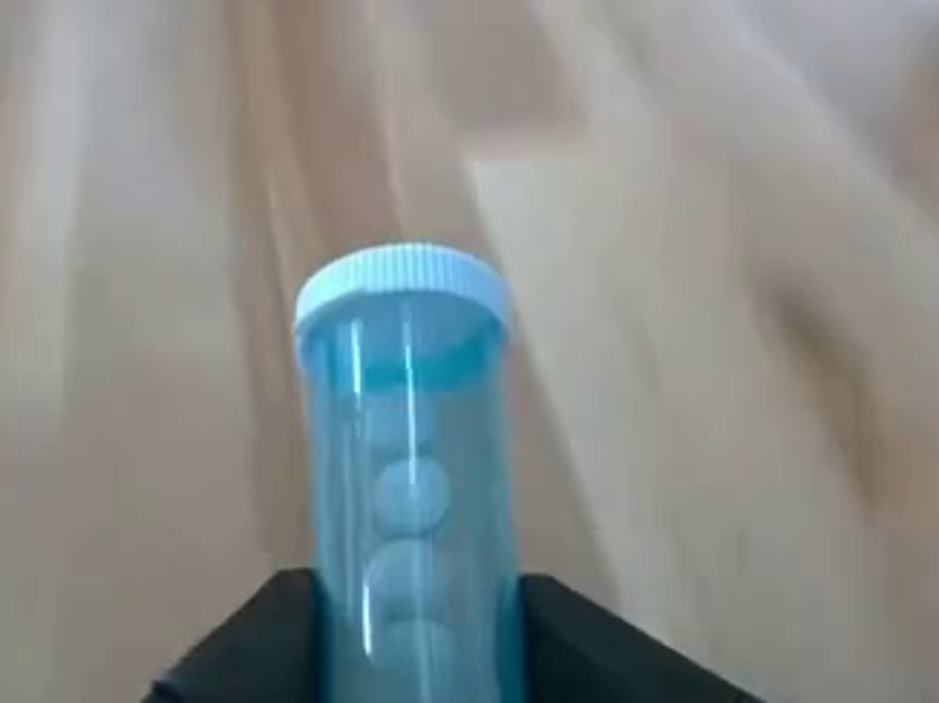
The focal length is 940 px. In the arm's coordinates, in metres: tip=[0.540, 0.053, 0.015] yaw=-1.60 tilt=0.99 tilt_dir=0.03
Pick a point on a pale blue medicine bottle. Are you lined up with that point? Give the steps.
Pale blue medicine bottle: at (410, 508)
Where the gripper would land if lowered vertically: (432, 619)
Offset right in the picture ≈ -0.002 m
Offset up in the picture ≈ 0.005 m
Picture right, in the arm's axes = (cos(yaw), sin(yaw)) = (cos(-1.60), sin(-1.60)) = (-0.029, -1.000)
Picture up, in the arm's axes = (-sin(yaw), cos(yaw)) = (1.000, -0.029)
Move = offset right · picture right + offset up · picture up = -0.002 · (-0.029, -1.000) + 0.005 · (1.000, -0.029) = (0.005, 0.002) m
Goal = tip + move = (0.540, 0.053) + (0.005, 0.002) = (0.545, 0.055) m
Length of the move = √(0.005² + 0.002²) = 0.005 m
Lined up (within 0.02 m)? 0.005 < 0.02, so yes
